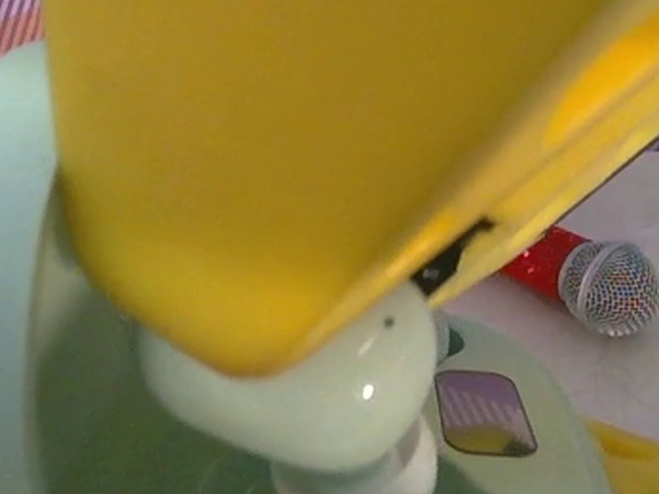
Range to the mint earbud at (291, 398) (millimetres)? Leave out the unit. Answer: 44
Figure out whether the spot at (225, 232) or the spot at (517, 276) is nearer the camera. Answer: spot at (225, 232)
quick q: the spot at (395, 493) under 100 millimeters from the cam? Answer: yes
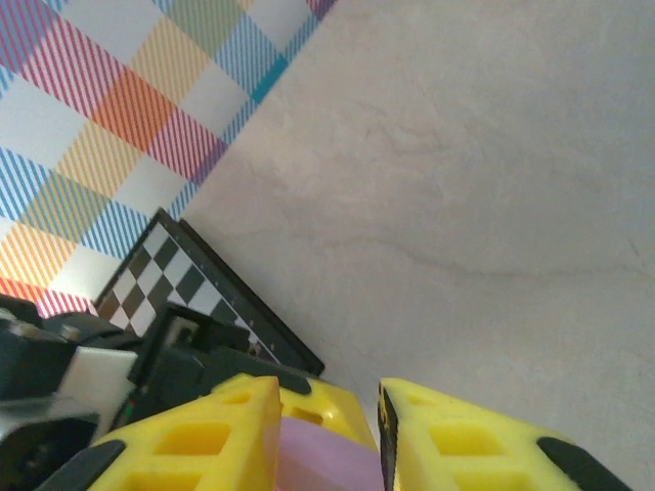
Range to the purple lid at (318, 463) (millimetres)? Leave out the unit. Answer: 106
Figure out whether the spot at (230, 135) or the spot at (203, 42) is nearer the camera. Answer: spot at (203, 42)
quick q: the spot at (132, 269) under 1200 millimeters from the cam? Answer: yes
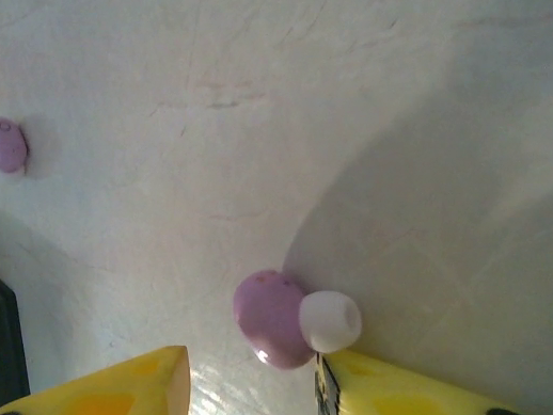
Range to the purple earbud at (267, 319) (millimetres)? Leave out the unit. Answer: 86
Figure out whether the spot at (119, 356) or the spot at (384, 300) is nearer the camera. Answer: spot at (384, 300)
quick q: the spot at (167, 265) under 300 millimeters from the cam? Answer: yes
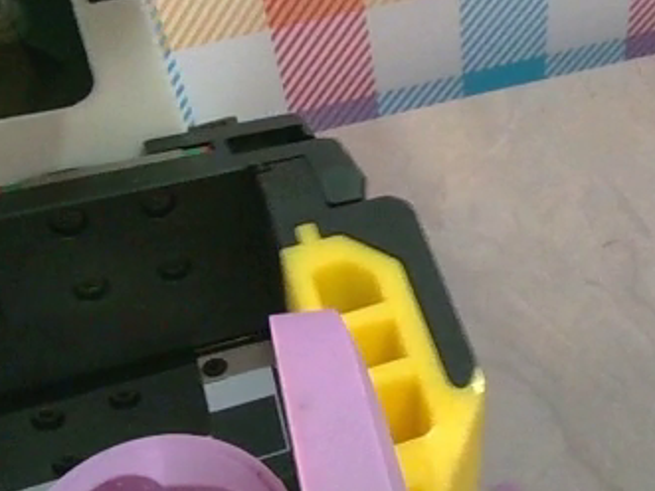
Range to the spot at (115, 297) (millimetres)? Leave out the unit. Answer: 156
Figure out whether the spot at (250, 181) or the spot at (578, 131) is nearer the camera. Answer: spot at (250, 181)
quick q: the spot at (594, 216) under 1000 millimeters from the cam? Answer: yes
